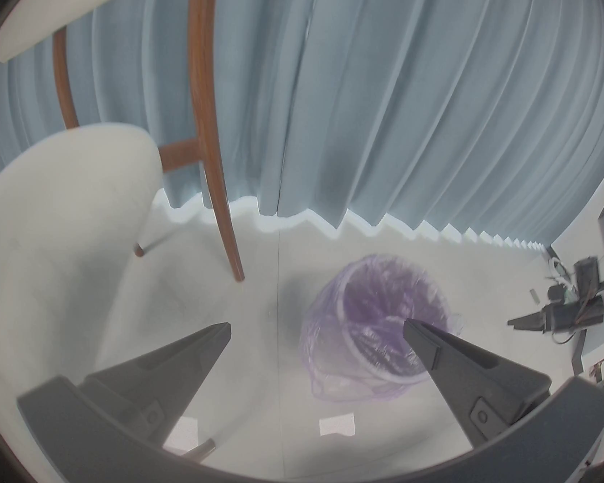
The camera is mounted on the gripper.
how far away is the surface at 391,369 from the camera in this shot
[inches]
=> 8.9 inches
Depth estimate for the surface at 187,163, please. [inches]
=> 7.8 inches
Based on this photo, what's the distance between the surface at 265,347 and the surface at 366,149 (inches)?
=> 22.4 inches
Find the depth of the surface at 265,347. [inches]
=> 16.6 inches
Estimate the distance from the camera to the surface at 281,128. [inches]
=> 16.2 inches
